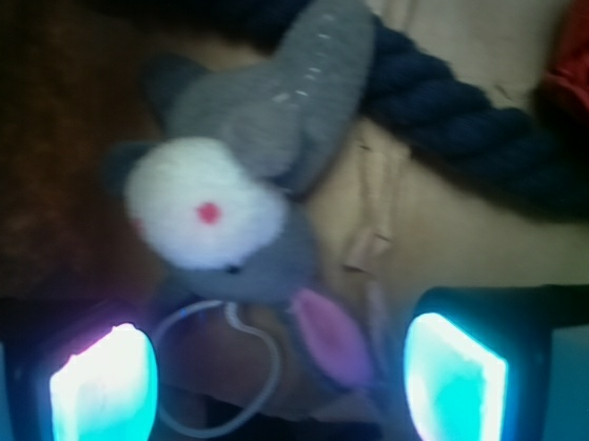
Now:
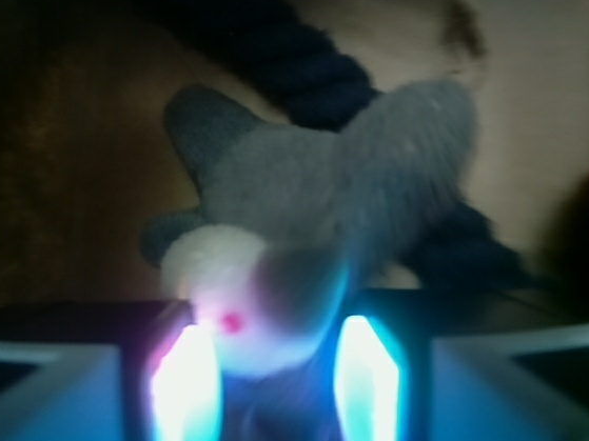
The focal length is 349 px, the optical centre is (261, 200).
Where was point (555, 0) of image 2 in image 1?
out of view
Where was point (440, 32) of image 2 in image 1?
out of view
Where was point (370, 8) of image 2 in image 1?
out of view
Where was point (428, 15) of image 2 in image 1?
out of view
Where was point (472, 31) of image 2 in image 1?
out of view
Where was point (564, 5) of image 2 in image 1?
out of view
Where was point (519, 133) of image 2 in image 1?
out of view
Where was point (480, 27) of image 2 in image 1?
out of view
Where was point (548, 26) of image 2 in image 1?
out of view
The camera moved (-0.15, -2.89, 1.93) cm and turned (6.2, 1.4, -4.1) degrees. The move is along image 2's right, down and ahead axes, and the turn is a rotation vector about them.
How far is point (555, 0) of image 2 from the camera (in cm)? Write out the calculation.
Match in image 1: out of view, so can't triangulate
Estimated depth ≈ 7.4 cm
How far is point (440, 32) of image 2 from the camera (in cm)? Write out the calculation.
Match in image 1: out of view, so can't triangulate
Estimated depth ≈ 7.9 cm
